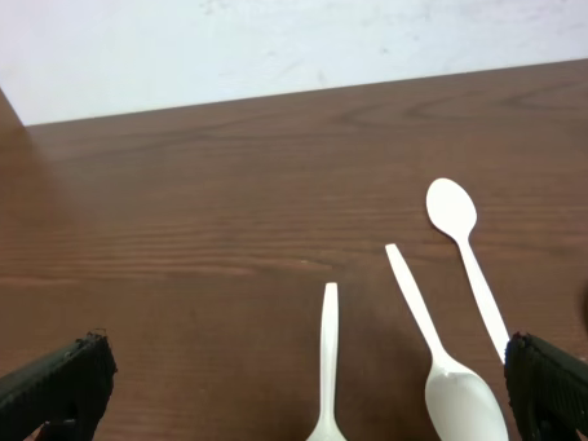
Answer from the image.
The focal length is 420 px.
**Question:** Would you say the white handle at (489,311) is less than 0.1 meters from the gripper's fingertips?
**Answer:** no

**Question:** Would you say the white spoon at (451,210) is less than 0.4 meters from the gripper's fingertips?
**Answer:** yes

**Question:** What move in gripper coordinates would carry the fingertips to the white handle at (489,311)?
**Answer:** 0.122 meters to the right; 0.109 meters down; 0.147 meters forward

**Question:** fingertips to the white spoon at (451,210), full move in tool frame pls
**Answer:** 0.123 meters to the right; 0.082 meters down; 0.242 meters forward

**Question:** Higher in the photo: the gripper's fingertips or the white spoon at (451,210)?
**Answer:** the white spoon at (451,210)

